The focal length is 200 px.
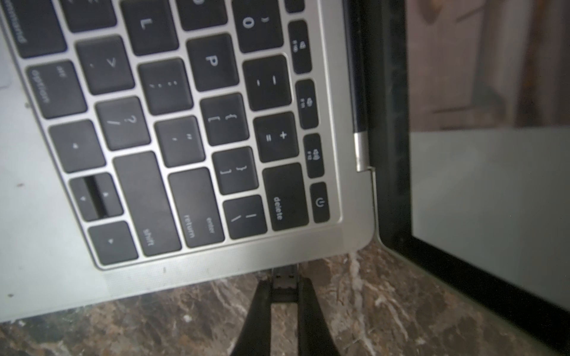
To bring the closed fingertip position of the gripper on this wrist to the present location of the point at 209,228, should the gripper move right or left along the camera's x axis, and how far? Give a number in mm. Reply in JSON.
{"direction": "left", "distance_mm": 32}

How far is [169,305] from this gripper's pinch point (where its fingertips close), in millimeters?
60

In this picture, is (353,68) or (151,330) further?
(151,330)

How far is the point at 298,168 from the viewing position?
0.269 feet

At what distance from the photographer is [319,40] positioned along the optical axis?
73 millimetres

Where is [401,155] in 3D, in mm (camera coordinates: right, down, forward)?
(42, -7, 70)

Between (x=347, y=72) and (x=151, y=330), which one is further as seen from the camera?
(x=151, y=330)

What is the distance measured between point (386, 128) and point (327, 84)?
0.088 ft

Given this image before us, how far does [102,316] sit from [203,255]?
67 millimetres

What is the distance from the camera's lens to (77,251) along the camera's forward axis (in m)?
0.083

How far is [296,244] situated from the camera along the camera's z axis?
89 millimetres

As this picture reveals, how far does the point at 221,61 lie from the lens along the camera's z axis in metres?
0.072

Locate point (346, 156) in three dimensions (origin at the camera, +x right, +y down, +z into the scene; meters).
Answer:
(0.026, -0.008, 0.082)

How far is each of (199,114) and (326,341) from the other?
0.272 ft

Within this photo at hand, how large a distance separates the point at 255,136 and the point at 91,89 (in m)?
0.060

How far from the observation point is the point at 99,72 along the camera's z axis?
0.070 meters

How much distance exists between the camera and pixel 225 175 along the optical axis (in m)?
0.081

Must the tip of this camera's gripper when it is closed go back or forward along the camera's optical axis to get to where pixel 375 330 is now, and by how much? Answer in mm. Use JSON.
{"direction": "forward", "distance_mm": 18}

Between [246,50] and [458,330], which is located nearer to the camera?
[246,50]

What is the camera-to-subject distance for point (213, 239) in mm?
86

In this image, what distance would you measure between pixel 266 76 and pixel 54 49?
7.2cm

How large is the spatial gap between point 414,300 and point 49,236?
176mm

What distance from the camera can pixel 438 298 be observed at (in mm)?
112

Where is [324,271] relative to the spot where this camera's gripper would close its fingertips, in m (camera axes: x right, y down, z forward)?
(0.020, -0.005, 0.008)

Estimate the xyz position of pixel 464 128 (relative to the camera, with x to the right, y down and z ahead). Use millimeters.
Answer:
(47, -12, 51)
